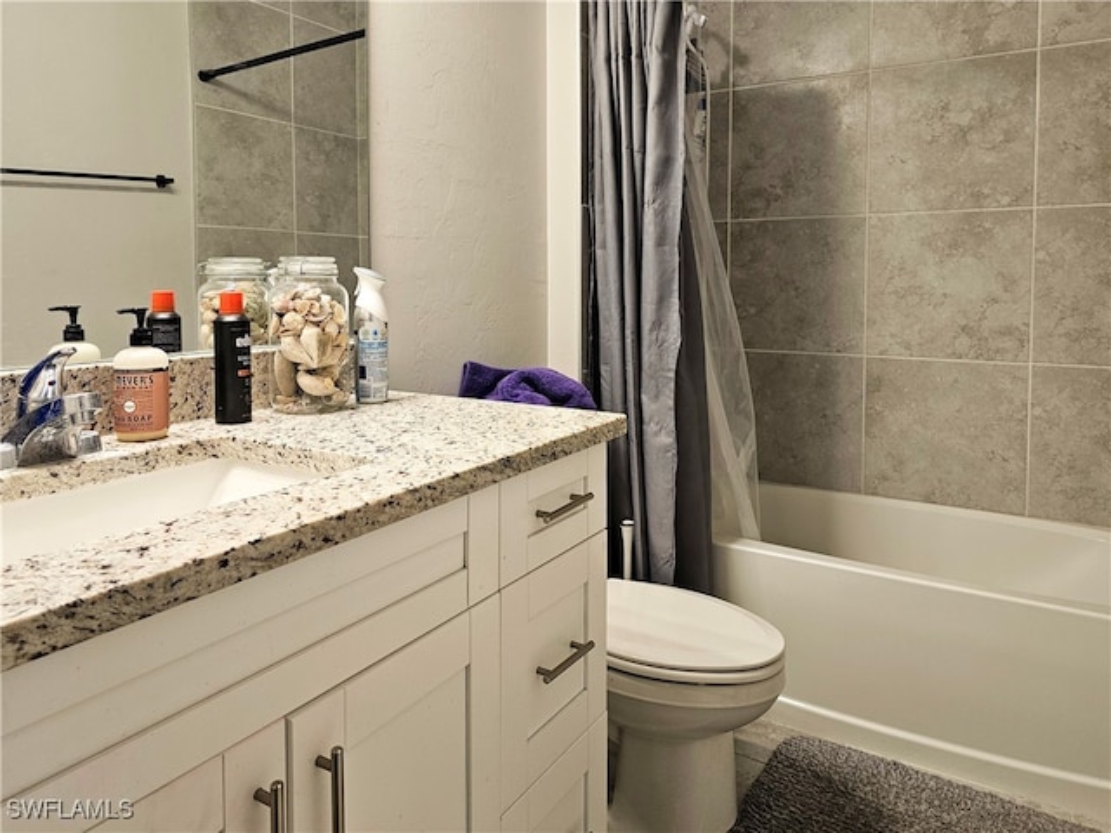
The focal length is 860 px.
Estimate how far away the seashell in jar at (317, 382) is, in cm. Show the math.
Edge pixels: (296, 379), (338, 389)
Actual span ≈ 6.9 cm
Span in the image = √((338 - 296)² + (389 - 379)²) = 43 px
Distance = focal length · actual span / span in the image = 860 · 6.9 / 43 = 138.0 cm
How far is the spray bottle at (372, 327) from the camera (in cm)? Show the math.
Edge pixels: (370, 268), (370, 404)
Actual span ≈ 23.3 cm
Span in the image = 404 - 268 = 136 px
Distance = focal length · actual span / span in the image = 860 · 23.3 / 136 = 147.3 cm
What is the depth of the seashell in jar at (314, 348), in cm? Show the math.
Edge pixels: (306, 325), (323, 363)
Actual span ≈ 6.6 cm
Span in the image = √((323 - 306)² + (363 - 325)²) = 42 px
Distance = focal length · actual span / span in the image = 860 · 6.6 / 42 = 135.1 cm
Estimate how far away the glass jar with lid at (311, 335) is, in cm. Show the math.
Edge pixels: (305, 256), (314, 412)
Actual span ≈ 25.1 cm
Span in the image = √((314 - 305)² + (412 - 256)²) = 156 px
Distance = focal length · actual span / span in the image = 860 · 25.1 / 156 = 138.4 cm
